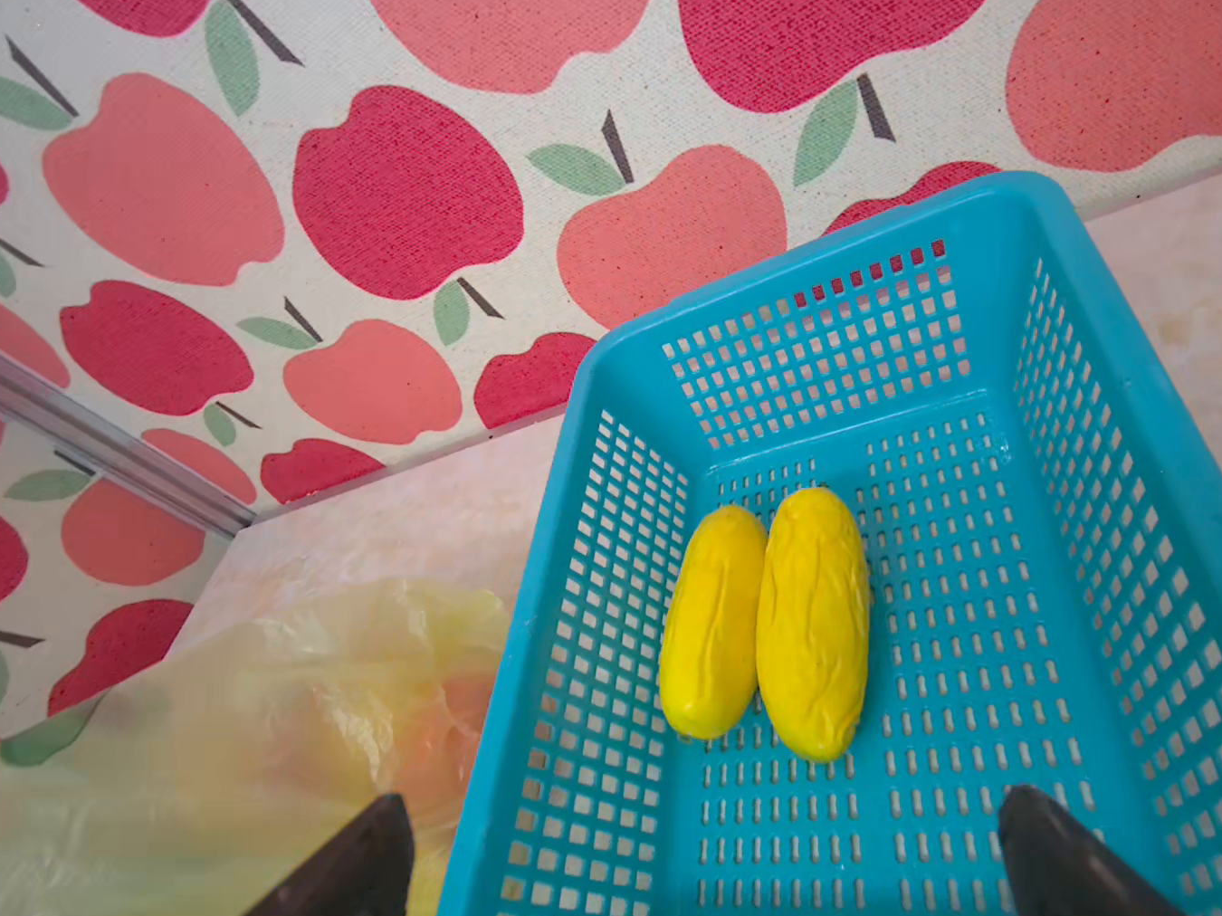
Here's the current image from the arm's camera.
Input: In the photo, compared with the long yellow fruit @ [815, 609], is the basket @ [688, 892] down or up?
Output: Down.
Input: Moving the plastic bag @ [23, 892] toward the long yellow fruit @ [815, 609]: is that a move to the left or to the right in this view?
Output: Right.
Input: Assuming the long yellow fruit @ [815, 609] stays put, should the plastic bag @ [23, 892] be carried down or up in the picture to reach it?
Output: Up.
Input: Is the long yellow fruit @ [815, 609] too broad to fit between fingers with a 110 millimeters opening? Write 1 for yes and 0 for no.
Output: 0
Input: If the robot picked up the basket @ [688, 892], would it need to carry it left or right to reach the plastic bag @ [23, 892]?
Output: Left.
